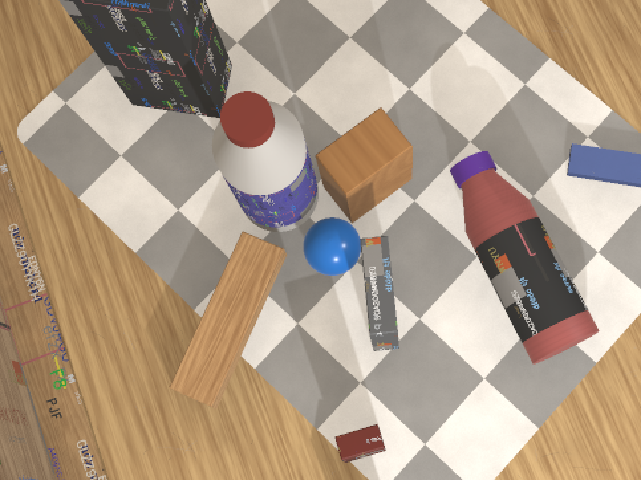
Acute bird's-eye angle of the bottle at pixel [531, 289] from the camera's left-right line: 65°
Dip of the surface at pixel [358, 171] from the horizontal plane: 0°
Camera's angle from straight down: 13°
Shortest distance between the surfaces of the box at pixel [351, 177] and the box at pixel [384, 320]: 1.2 in
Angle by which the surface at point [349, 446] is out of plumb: 90°
